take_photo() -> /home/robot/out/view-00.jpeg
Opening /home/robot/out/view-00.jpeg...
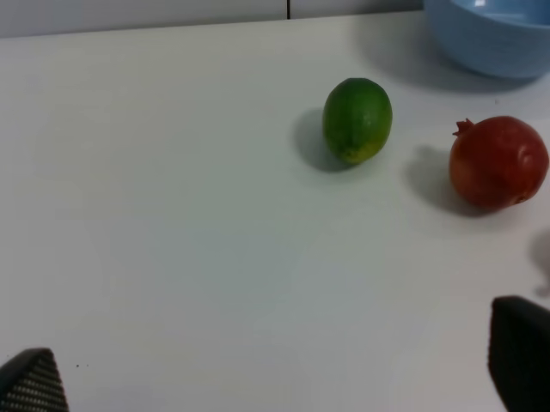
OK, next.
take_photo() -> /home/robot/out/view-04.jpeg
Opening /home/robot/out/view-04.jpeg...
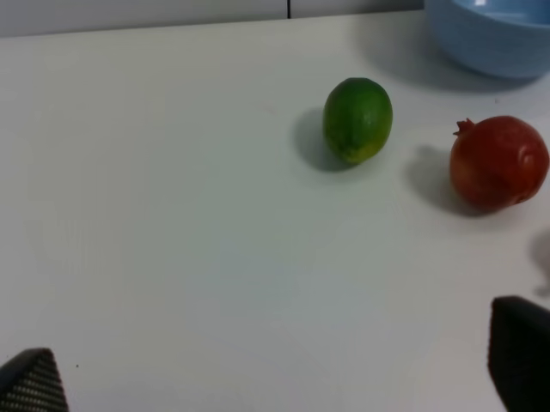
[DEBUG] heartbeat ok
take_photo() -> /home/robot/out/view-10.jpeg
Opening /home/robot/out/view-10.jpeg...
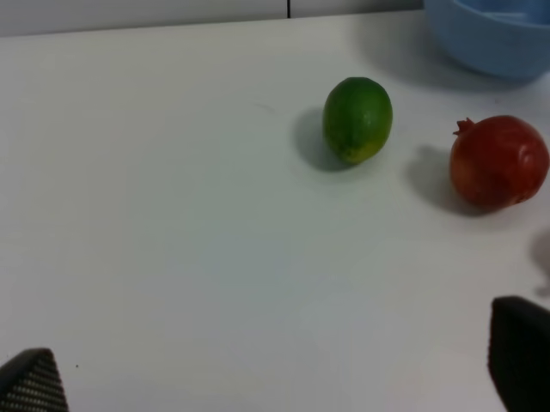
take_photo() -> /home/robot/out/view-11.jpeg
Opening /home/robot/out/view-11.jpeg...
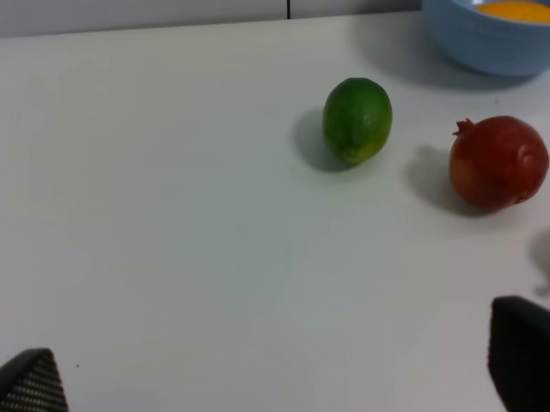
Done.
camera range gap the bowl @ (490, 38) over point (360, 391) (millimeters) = 148
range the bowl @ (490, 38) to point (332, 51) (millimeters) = 175
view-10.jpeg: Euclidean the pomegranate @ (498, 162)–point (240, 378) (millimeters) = 245
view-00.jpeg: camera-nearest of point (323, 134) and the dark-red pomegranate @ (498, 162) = dark-red pomegranate @ (498, 162)
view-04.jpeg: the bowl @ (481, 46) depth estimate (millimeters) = 509
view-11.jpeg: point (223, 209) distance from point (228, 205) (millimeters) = 7
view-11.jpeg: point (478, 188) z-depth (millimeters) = 411
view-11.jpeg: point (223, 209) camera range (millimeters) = 452
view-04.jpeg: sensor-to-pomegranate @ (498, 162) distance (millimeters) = 395
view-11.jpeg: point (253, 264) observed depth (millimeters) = 415
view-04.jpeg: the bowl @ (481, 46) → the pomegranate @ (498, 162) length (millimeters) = 170
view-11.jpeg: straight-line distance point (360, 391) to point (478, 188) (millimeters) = 182
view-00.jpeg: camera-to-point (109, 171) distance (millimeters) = 486
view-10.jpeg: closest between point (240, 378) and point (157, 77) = point (240, 378)
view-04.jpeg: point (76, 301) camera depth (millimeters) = 396
